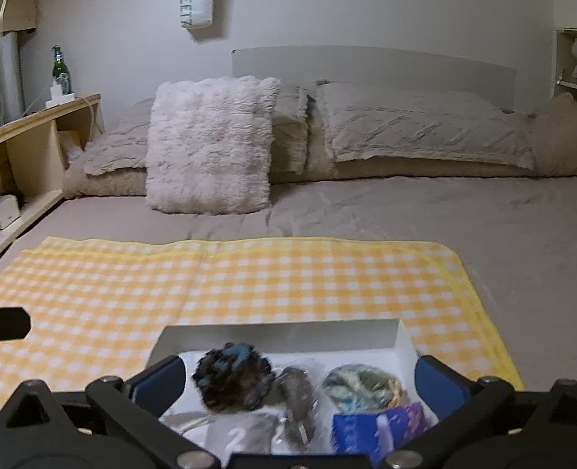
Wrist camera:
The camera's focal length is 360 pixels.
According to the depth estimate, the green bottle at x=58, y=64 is 111.0 centimeters from the camera.
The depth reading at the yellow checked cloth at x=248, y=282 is 61.7 centimeters.
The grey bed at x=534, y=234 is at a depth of 70.1 centimeters.
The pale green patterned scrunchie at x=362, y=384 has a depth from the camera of 34.5 centimeters.
